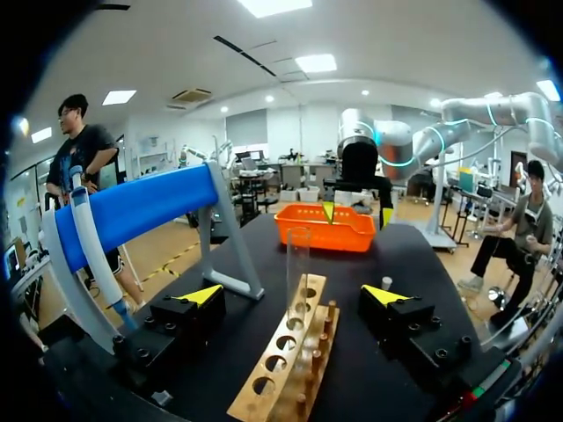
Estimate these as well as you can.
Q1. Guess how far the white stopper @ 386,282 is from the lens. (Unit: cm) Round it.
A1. roughly 34 cm

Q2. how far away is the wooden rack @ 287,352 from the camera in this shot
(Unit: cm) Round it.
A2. roughly 16 cm

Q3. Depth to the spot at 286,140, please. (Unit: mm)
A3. roughly 5175 mm

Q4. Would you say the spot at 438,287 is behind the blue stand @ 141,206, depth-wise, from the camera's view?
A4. yes

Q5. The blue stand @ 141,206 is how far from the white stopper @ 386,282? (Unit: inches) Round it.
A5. roughly 17 in

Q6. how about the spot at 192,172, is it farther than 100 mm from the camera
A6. yes

